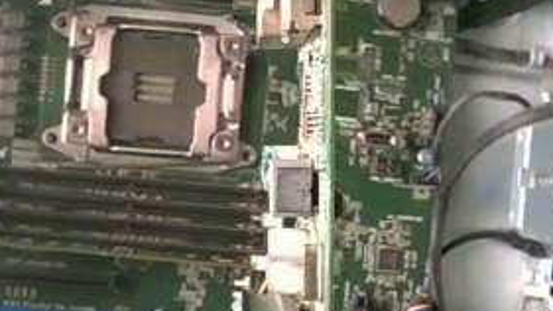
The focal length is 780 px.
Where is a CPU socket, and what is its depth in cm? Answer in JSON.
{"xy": [156, 79], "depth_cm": 37.3}
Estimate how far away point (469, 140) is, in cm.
38.8
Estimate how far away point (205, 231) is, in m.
0.374
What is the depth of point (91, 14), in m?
0.372
